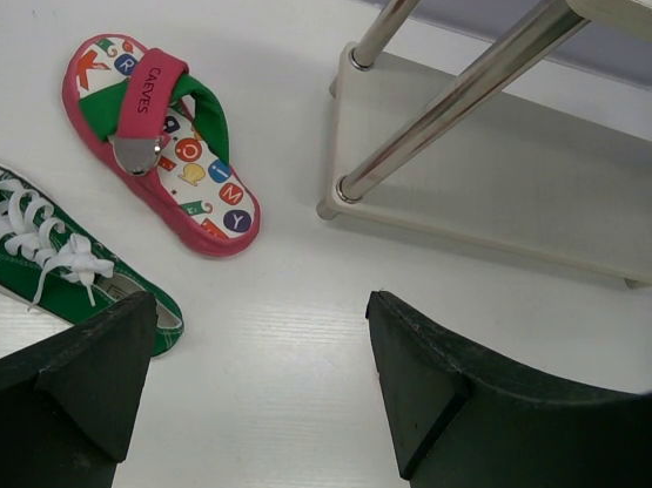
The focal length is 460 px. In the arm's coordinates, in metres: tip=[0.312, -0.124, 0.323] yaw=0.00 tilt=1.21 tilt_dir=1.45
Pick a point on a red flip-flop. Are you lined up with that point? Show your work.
Red flip-flop: pixel (158, 137)
Going straight down, the gripper lands at: (175, 362)
Offset right in the image ≈ -0.034 m
Offset up in the image ≈ 0.184 m
Image right, in the arm's axes = (cos(yaw), sin(yaw)) = (cos(0.00), sin(0.00)) = (1.000, 0.000)
Image up, in the arm's axes = (-sin(yaw), cos(yaw)) = (0.000, 1.000)
Move = offset right × image right + offset up × image up = -0.034 × (1.000, 0.000) + 0.184 × (0.000, 1.000) = (-0.034, 0.184) m
Goal = tip + move = (0.312, -0.124) + (-0.034, 0.184) = (0.278, 0.060) m
Distance to move = √((-0.034)² + 0.184²) = 0.187 m
Lined up (within 0.02 m)? 0.187 ≥ 0.02, so no
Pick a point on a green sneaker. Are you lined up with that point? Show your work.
Green sneaker: pixel (31, 249)
Going straight down, the gripper lands at: (175, 362)
Offset right in the image ≈ -0.122 m
Offset up in the image ≈ 0.079 m
Image right, in the arm's axes = (cos(yaw), sin(yaw)) = (cos(0.00), sin(0.00)) = (1.000, 0.000)
Image up, in the arm's axes = (-sin(yaw), cos(yaw)) = (0.000, 1.000)
Move = offset right × image right + offset up × image up = -0.122 × (1.000, 0.000) + 0.079 × (0.000, 1.000) = (-0.122, 0.079) m
Goal = tip + move = (0.312, -0.124) + (-0.122, 0.079) = (0.190, -0.045) m
Distance to move = √((-0.122)² + 0.079²) = 0.145 m
Lined up (within 0.02 m)? 0.145 ≥ 0.02, so no
